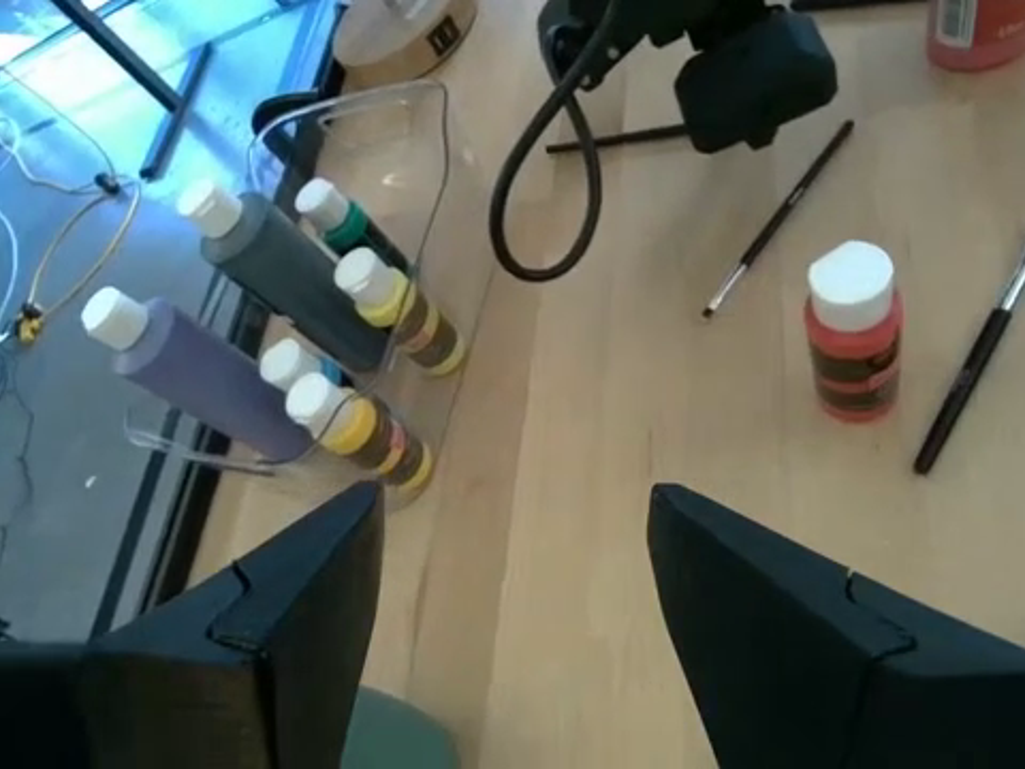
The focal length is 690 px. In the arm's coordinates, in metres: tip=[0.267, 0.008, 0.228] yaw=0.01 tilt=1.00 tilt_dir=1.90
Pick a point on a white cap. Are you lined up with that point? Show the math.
White cap: pixel (855, 270)
Spot straight below the gripper: (729, 714)
Gap right in the picture: about 0.084 m
Gap up in the picture: about 0.126 m
Picture right, in the arm's axes = (cos(yaw), sin(yaw)) = (cos(0.01), sin(0.01)) = (1.000, 0.010)
Picture up, in the arm's axes = (-sin(yaw), cos(yaw)) = (-0.010, 1.000)
Move = gap right * picture right + gap up * picture up = 0.084 * (1.000, 0.010) + 0.126 * (-0.010, 1.000) = (0.083, 0.127) m
Goal = tip + move = (0.267, 0.008) + (0.083, 0.127) = (0.350, 0.135) m
Distance to move = sqrt(0.083^2 + 0.127^2) = 0.152 m
Lined up (within 0.02 m)? 0.152 >= 0.02, so no
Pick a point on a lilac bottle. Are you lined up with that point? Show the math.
Lilac bottle: pixel (176, 359)
Spot straight below the gripper: (729, 714)
Gap right in the picture: about -0.236 m
Gap up in the picture: about 0.177 m
Picture right, in the arm's axes = (cos(yaw), sin(yaw)) = (cos(0.01), sin(0.01)) = (1.000, 0.010)
Picture up, in the arm's axes = (-sin(yaw), cos(yaw)) = (-0.010, 1.000)
Move = gap right * picture right + gap up * picture up = -0.236 * (1.000, 0.010) + 0.177 * (-0.010, 1.000) = (-0.238, 0.175) m
Goal = tip + move = (0.267, 0.008) + (-0.238, 0.175) = (0.029, 0.183) m
Distance to move = sqrt((-0.238)^2 + 0.175^2) = 0.295 m
Lined up (within 0.02 m)? 0.295 >= 0.02, so no
